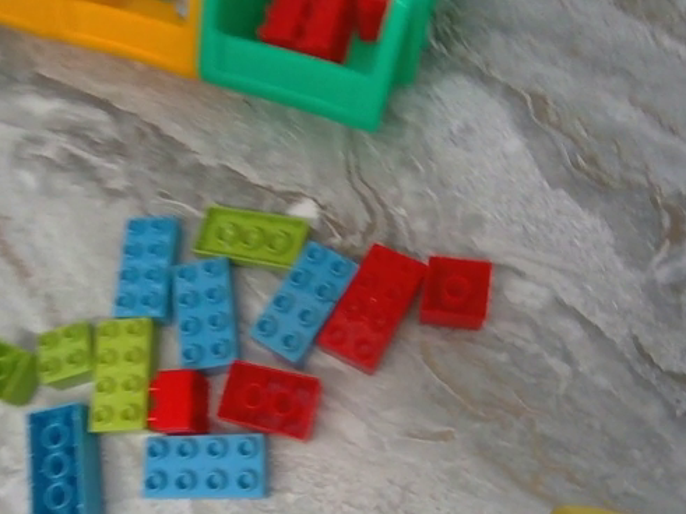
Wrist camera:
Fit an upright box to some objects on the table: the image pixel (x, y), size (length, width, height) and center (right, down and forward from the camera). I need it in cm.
1. green toy brick: [66, 358]; [3.3, 3.3, 2.2]; [-15.7, 5.8, 29.7] cm

